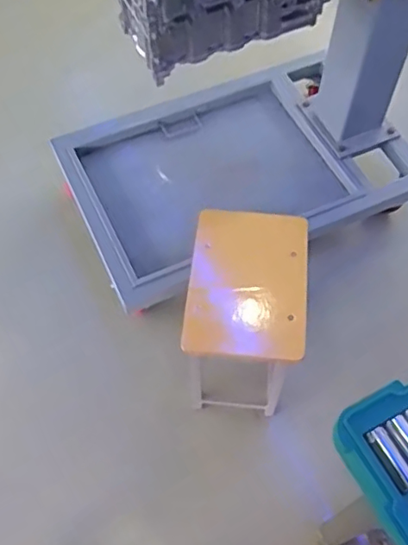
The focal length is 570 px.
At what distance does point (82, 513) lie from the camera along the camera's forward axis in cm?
136.6

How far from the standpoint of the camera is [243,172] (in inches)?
64.32

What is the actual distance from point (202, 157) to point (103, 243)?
1.260 feet

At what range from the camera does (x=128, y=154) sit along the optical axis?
1.66m

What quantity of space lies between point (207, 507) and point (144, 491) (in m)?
0.16

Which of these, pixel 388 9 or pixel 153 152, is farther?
pixel 153 152

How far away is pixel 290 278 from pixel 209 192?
54.7 centimetres

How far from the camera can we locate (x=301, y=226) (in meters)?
1.19

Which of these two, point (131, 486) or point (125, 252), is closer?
point (131, 486)

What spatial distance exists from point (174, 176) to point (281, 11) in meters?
0.56

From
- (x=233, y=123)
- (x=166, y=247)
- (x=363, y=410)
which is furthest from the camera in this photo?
(x=233, y=123)

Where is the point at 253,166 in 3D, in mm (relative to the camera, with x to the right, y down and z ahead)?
(140, -302, 1639)

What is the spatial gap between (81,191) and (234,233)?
58.1 centimetres

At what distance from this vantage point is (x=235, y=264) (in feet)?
3.86

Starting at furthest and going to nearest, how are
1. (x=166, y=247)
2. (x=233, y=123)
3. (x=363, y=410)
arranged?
(x=233, y=123) → (x=166, y=247) → (x=363, y=410)

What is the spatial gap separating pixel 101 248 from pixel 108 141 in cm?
32.5

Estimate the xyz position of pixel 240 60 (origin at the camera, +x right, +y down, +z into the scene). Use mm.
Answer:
(155, -909, 2482)

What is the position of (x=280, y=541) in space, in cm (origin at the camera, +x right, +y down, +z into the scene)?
(17.8, 62.6, 129.9)

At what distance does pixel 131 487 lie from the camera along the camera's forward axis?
138.1 centimetres

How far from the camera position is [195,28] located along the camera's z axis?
3.764 feet

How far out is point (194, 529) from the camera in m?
1.35

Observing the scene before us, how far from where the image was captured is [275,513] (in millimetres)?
1325

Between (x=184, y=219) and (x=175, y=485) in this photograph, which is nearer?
(x=175, y=485)
